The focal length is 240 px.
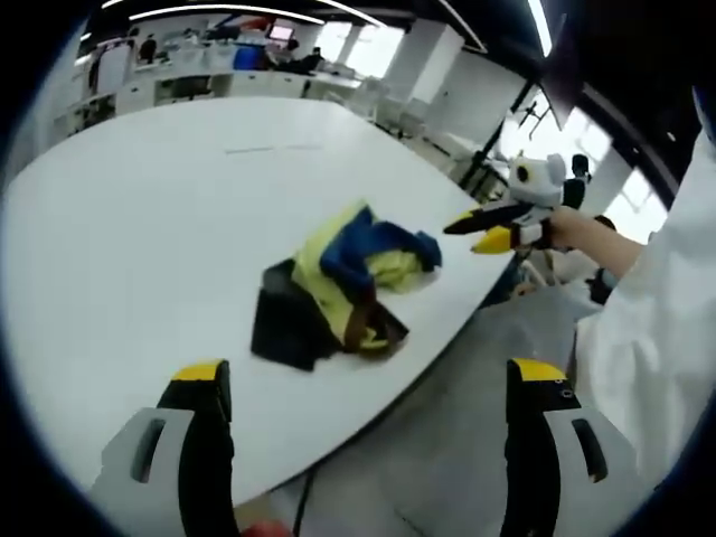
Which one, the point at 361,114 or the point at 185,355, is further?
the point at 361,114

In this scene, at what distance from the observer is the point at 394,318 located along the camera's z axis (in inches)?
11.62

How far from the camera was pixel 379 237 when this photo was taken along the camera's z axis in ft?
1.060

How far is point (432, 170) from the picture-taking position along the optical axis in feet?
2.747

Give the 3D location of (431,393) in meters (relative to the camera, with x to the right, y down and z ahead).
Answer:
(0.086, 0.176, 0.278)

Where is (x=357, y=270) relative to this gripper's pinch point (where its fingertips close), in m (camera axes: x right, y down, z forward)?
(-0.009, -0.043, 0.136)

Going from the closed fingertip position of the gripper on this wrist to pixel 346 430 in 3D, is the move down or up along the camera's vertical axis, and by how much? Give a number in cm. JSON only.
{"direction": "down", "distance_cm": 11.8}

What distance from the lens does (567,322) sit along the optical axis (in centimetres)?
24.7

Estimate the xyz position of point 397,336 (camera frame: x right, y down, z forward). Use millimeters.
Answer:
(36, 88, 277)

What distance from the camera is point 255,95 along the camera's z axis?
1701mm

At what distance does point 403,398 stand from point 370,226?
0.237 metres

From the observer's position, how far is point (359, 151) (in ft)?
2.250

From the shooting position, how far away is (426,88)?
3.429 metres

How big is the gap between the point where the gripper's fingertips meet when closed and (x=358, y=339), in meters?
0.135

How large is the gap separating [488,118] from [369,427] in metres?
5.206

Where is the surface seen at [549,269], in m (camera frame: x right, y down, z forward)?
(1.237, 0.040, 1.265)

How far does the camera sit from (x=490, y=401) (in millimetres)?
269

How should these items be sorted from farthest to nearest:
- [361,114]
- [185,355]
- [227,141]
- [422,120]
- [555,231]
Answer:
[422,120]
[361,114]
[227,141]
[555,231]
[185,355]

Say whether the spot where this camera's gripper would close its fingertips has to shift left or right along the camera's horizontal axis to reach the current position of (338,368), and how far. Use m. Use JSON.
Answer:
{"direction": "left", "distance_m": 0.030}

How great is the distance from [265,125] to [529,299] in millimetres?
813

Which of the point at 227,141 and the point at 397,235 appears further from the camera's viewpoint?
the point at 227,141

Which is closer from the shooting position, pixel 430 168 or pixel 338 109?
pixel 430 168

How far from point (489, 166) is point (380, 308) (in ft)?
2.643

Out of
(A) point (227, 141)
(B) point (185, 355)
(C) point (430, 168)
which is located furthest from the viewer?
(C) point (430, 168)

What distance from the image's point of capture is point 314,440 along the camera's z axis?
17.8 centimetres

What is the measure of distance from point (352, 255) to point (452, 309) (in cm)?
20.2

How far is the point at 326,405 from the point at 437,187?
27.92 inches
